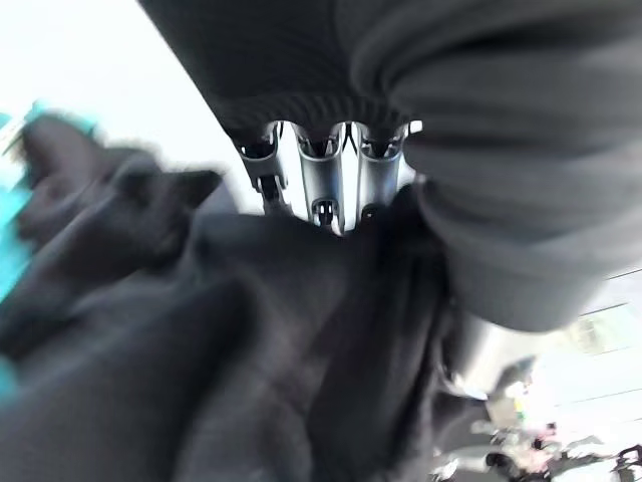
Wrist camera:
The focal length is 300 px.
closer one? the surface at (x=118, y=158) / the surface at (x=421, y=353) the surface at (x=421, y=353)
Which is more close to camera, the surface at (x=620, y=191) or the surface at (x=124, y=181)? the surface at (x=620, y=191)
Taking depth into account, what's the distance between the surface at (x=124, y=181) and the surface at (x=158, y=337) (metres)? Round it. ~0.10 metres
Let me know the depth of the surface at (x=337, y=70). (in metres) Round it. ~0.06 metres
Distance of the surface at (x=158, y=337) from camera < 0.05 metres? no
